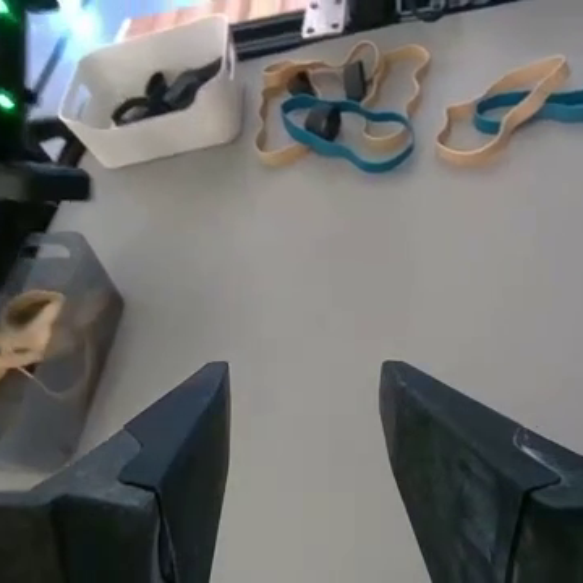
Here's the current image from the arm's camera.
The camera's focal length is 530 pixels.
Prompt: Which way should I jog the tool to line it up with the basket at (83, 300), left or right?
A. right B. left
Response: B.

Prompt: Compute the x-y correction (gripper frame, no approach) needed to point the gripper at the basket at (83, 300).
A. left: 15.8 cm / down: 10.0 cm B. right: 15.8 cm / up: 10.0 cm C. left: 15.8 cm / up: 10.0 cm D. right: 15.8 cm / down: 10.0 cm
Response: A.

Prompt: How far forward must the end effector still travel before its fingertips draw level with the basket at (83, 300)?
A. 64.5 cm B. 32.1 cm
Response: B.

